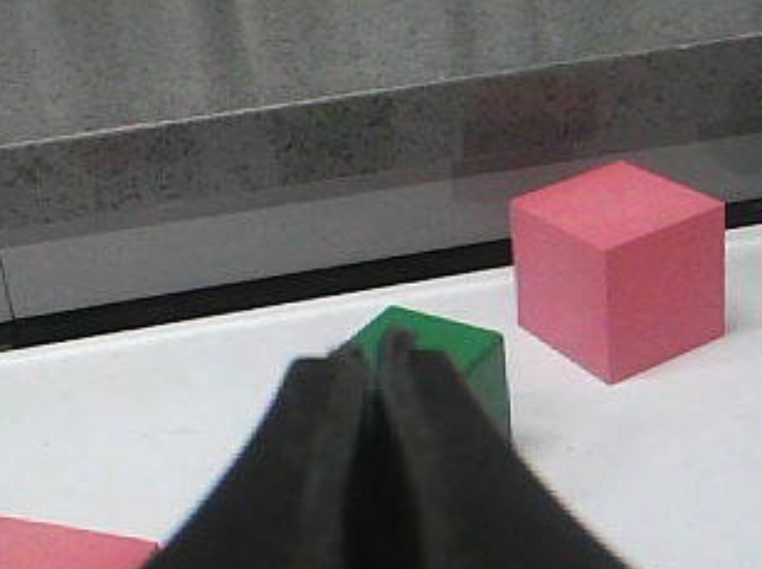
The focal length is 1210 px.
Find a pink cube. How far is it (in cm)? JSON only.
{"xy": [620, 245], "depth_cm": 45.0}
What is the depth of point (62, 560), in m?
0.322
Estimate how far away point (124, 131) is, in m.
0.516
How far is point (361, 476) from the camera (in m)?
0.102
